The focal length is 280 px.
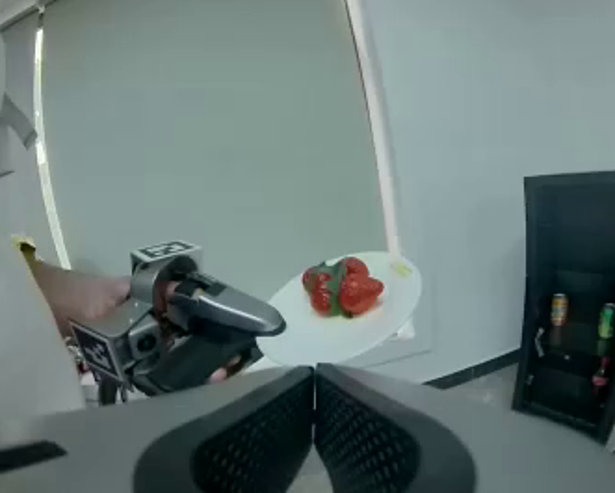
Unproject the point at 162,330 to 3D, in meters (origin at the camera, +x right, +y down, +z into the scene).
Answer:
(-0.137, 0.079, 0.246)

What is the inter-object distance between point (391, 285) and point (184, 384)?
0.654 feet

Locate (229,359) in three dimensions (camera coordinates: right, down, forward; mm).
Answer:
(-72, 104, 247)

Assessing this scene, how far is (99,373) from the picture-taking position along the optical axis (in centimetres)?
23.5

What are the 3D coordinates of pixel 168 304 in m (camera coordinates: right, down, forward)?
(-0.135, 0.056, 0.256)

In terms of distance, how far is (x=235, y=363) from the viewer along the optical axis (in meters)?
0.25

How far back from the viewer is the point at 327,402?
0.10 m

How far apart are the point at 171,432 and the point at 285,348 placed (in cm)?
17.2

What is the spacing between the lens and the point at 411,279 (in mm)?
242

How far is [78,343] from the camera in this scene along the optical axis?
23.3cm

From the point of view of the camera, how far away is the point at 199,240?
1.09m

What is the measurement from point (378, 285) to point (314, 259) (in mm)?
927

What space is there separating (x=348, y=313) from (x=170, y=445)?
195 mm

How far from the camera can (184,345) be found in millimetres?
249

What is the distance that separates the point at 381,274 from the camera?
25.9 cm

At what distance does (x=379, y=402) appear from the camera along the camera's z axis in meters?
0.08
